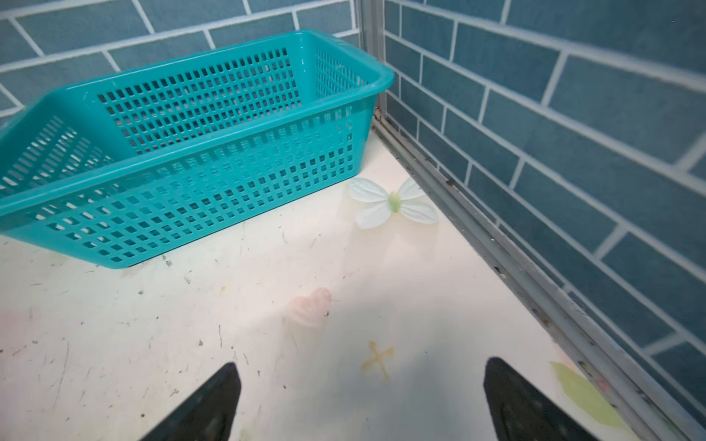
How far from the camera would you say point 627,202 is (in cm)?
17.0

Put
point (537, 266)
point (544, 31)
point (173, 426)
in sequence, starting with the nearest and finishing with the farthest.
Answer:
point (173, 426)
point (544, 31)
point (537, 266)

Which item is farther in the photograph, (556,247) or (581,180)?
(556,247)

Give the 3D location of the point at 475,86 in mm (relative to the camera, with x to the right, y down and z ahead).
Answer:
(123, -139, 259)

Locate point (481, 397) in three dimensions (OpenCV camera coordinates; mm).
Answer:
(78, 100, 157)

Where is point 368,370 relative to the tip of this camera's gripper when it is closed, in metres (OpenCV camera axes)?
(0.008, 0.042, 0.078)

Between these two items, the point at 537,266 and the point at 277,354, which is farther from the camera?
the point at 537,266

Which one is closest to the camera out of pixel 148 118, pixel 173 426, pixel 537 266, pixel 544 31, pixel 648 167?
pixel 173 426

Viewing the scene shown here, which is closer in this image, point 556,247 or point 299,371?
point 299,371

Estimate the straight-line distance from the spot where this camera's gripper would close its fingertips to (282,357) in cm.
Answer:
11.1

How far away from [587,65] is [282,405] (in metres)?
0.294

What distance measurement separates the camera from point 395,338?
18.5 centimetres

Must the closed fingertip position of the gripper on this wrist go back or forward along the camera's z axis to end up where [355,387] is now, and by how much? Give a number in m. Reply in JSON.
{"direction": "forward", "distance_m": 0.072}

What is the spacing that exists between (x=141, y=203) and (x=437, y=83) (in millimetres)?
338

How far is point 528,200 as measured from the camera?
0.246 m

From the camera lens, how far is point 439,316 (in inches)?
7.57

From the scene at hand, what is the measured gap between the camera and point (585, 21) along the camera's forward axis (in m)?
0.159

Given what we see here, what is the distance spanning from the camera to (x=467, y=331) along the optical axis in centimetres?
18.3

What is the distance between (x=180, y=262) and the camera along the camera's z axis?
0.817 ft

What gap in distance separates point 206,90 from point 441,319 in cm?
41.4

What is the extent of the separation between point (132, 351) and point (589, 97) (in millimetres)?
383

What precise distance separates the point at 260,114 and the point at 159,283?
28.0cm

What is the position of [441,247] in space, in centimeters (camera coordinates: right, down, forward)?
(7.8, 1.6, 23.2)

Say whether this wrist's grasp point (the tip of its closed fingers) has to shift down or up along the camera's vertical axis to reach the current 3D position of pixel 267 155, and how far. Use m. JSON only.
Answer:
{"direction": "up", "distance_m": 0.113}

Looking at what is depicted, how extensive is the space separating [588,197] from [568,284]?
0.290 feet

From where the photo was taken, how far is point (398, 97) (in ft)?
1.373

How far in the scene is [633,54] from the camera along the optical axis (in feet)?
0.473
